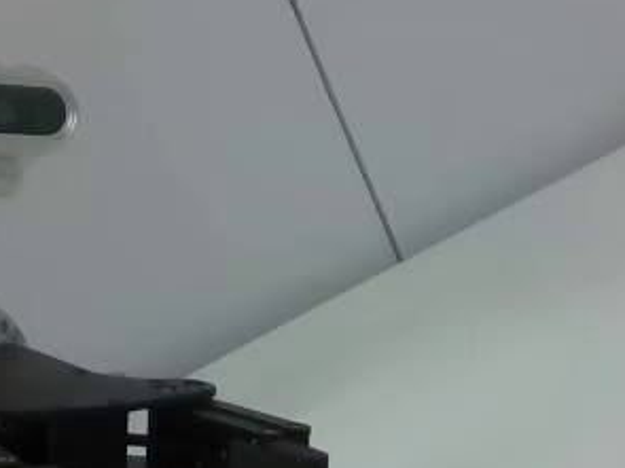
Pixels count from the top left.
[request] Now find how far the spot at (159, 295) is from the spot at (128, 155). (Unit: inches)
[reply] 3.8 inches
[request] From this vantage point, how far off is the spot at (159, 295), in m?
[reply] 0.848 metres
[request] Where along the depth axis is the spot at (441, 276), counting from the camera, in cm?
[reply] 81.0 centimetres
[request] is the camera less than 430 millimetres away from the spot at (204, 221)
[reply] no
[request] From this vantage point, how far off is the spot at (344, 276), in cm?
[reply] 88.3 centimetres
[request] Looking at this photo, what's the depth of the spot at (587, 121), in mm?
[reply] 910 millimetres
